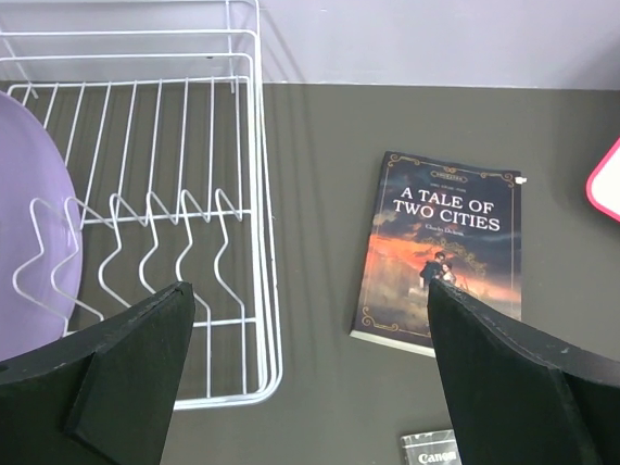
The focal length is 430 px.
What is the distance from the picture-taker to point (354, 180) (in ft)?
1.543

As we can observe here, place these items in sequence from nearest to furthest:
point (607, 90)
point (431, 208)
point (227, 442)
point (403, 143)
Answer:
point (227, 442) < point (431, 208) < point (403, 143) < point (607, 90)

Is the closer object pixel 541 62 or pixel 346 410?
pixel 346 410

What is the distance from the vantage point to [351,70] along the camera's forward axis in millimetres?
524

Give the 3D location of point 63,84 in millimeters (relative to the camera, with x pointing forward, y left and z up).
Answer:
(507, 299, 179)

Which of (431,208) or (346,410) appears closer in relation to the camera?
(346,410)

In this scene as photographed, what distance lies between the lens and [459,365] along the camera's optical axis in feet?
0.377

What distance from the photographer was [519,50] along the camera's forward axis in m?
0.510

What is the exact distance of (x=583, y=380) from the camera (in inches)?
2.49

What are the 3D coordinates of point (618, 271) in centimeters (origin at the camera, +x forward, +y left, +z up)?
(43.8, -32.0, -4.0)

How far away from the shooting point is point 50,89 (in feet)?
1.660

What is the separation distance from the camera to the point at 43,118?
48.4 centimetres

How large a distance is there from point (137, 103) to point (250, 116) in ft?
0.461

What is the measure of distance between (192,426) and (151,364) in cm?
27.1

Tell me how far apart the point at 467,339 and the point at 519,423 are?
0.030 m

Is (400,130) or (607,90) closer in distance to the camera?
(400,130)

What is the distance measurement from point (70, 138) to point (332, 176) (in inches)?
11.75

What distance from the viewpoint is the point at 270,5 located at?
44.8 cm

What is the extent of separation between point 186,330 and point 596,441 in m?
0.114

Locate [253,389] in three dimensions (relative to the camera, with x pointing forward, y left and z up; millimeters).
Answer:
(361, 48, -135)

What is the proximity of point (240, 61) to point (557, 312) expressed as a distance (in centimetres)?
44.0

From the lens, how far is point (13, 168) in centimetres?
32.9

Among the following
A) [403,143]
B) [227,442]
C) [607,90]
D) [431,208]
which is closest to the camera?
[227,442]
